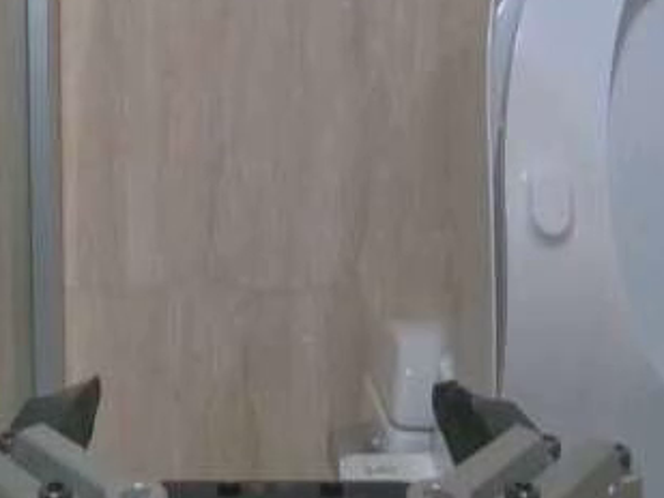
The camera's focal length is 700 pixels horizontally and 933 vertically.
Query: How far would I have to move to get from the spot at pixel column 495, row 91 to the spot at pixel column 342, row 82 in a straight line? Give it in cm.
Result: Close to 29.1 centimeters.
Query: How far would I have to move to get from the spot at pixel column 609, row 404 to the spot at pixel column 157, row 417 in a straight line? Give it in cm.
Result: Close to 48.2 centimeters.
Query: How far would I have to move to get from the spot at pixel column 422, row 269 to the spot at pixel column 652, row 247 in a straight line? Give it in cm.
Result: Close to 28.5 centimeters.
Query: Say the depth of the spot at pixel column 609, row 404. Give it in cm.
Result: It's about 53.4 centimeters away.
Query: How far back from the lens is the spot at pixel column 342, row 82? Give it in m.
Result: Depth: 0.825 meters.
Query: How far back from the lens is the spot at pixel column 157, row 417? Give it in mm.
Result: It's roughly 799 millimeters from the lens.
